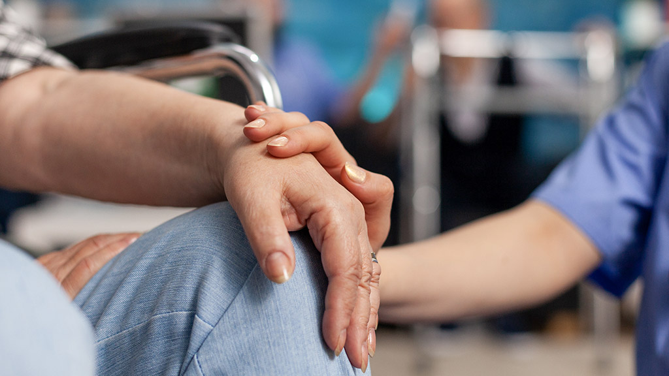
Operator: Sanity check: how long is the blurred metal railing located at (502, 101) really, in m? A rough figure will do. Format: JSON
Robot: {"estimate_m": 0.8}
Operator: Judging by the image, how wide do you think the blurred metal railing located at (502, 101) is, in m? A rough figure will do. Format: JSON
Robot: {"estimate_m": 0.5}
